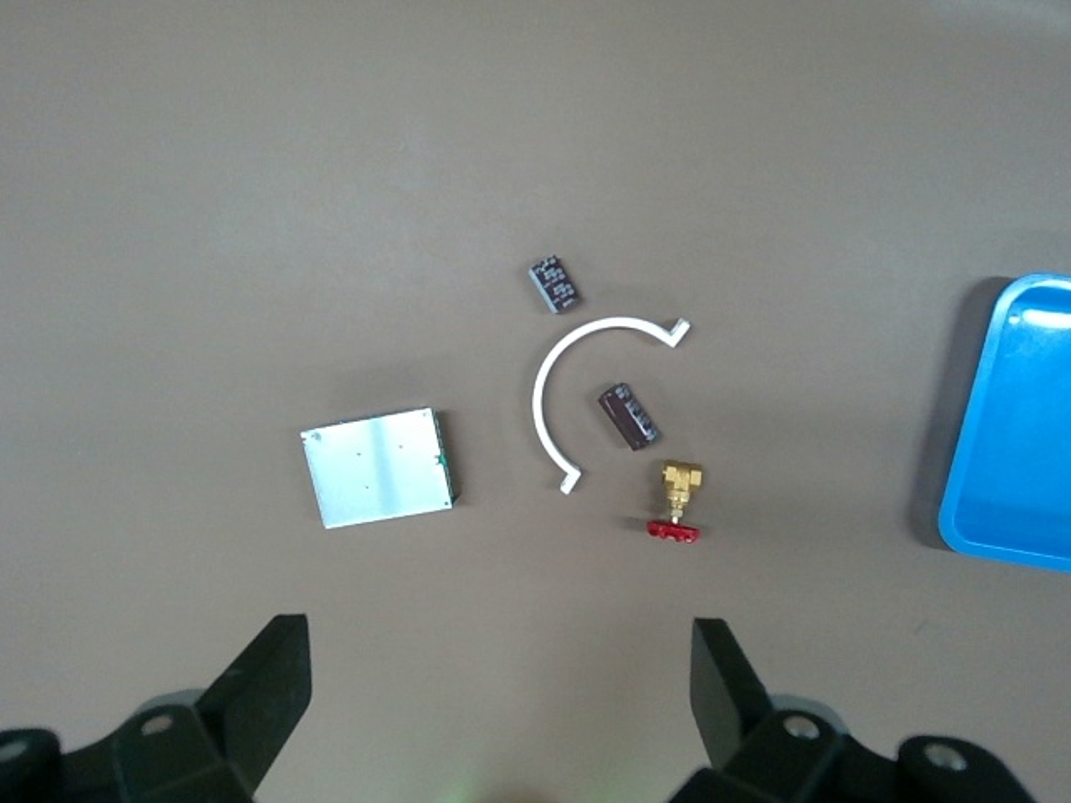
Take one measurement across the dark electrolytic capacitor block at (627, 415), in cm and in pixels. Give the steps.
Physical size ~ 6.4 cm
Endpoints: (609, 388), (647, 445)
Apparent size = sqrt((647 - 609)**2 + (445 - 388)**2) = 69 px
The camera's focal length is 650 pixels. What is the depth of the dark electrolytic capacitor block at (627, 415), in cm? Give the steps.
Distance = focal length * physical size / apparent size = 650 * 6.4 / 69 = 60.3 cm
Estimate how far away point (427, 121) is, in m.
0.60
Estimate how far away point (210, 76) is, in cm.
60.8
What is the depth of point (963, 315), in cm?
60.2
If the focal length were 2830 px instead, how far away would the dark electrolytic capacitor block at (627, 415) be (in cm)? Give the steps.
Distance = focal length * physical size / apparent size = 2830 * 6.4 / 69 = 262.5 cm
